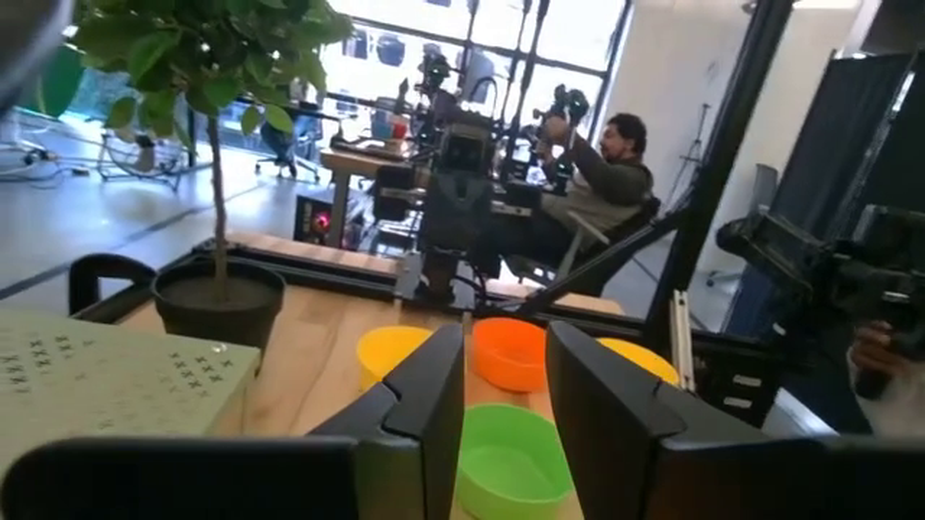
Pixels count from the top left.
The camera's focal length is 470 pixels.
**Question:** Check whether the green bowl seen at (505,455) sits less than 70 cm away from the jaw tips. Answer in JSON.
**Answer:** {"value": true}

